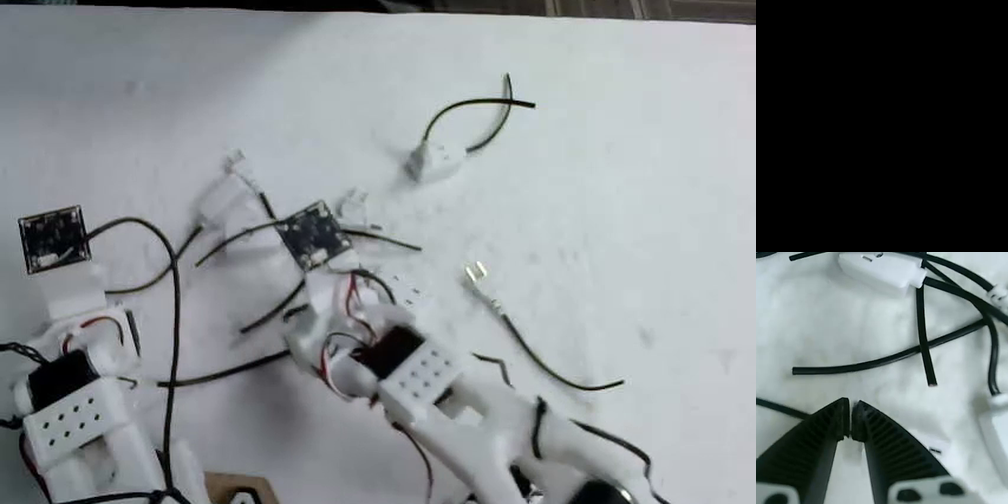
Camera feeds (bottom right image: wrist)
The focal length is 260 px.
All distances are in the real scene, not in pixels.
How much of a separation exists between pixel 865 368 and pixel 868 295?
56 millimetres

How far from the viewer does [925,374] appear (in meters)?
0.18

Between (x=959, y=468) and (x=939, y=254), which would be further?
(x=939, y=254)

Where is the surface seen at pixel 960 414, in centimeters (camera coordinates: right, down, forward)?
(5.0, 2.3, 17.6)

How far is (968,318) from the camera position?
0.614 ft

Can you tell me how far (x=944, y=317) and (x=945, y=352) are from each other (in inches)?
0.98

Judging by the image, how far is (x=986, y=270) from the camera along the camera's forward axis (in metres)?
0.19

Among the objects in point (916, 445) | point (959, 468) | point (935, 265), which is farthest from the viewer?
point (935, 265)

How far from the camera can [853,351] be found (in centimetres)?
18.8

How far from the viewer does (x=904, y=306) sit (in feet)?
0.63

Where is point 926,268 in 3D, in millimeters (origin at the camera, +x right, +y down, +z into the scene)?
(32, -79, 193)

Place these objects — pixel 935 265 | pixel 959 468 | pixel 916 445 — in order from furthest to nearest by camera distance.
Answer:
pixel 935 265
pixel 959 468
pixel 916 445

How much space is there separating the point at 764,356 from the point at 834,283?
7.7cm

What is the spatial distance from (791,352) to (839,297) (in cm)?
5.4

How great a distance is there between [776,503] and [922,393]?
12.4cm

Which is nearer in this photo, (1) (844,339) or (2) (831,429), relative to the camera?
(2) (831,429)

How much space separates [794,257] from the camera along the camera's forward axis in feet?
0.64

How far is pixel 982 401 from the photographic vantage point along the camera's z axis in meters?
0.18

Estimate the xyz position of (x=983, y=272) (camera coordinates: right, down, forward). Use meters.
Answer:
(0.071, -0.074, 0.192)

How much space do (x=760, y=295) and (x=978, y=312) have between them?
0.16 metres

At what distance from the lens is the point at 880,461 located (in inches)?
3.69

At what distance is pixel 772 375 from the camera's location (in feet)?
0.62
